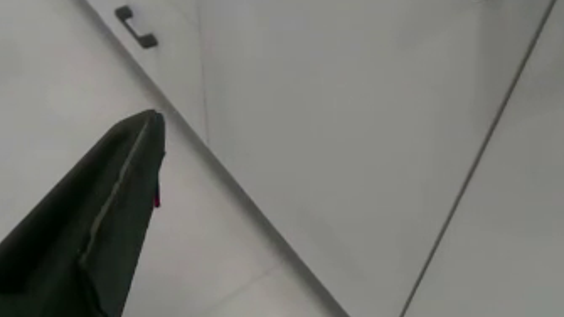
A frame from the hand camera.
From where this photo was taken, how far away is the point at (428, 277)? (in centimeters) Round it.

about 52 cm

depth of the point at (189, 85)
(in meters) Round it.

about 0.83 m

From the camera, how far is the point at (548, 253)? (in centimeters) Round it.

about 37 cm

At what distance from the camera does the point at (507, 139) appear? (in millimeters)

about 357 mm

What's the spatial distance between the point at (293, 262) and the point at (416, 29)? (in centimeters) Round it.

about 56 cm

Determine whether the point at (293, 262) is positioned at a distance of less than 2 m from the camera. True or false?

true

